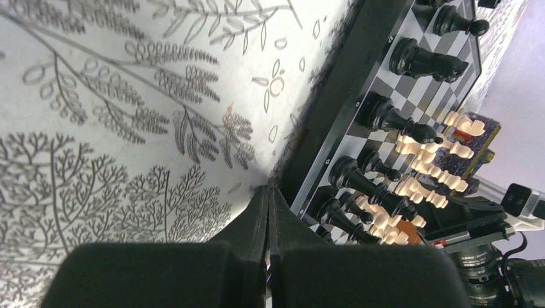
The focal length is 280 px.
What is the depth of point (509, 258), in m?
0.376
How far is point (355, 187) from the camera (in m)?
0.171
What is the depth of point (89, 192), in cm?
8.3
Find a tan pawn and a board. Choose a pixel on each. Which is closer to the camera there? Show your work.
Tan pawn: at (457, 120), depth: about 30.6 cm
Board: at (425, 97), depth: about 22.6 cm
Comparison: 22.6 < 30.6
Closer to the camera: board
